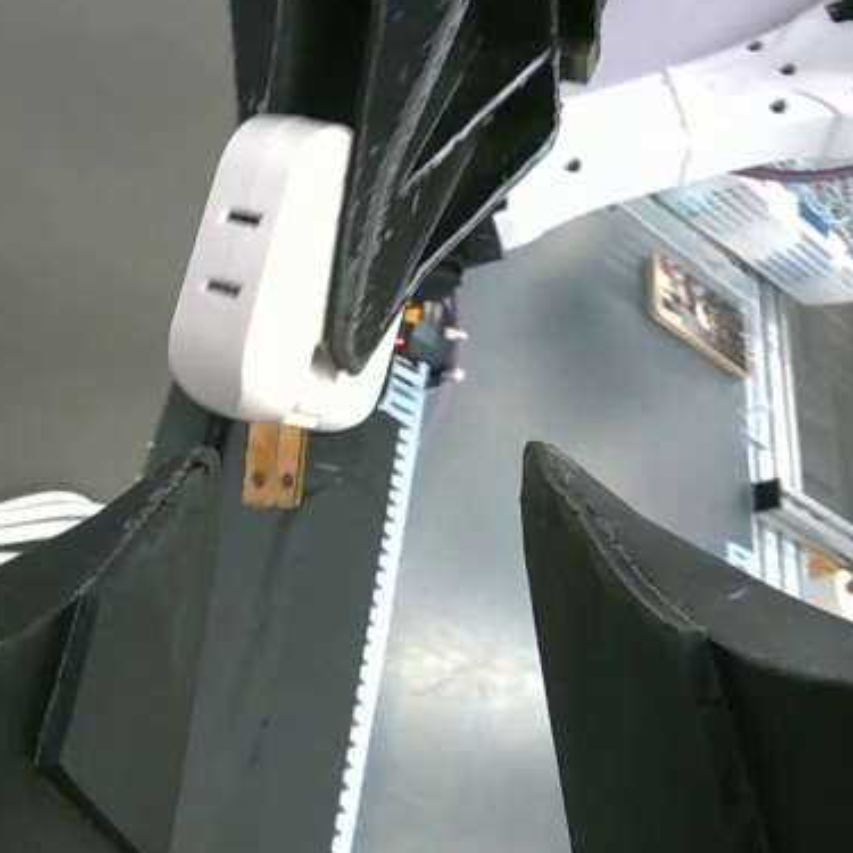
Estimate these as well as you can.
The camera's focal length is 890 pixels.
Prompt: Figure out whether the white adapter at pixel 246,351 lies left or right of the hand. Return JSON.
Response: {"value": "left"}

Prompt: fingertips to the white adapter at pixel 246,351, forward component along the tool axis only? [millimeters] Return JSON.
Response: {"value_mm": 16}

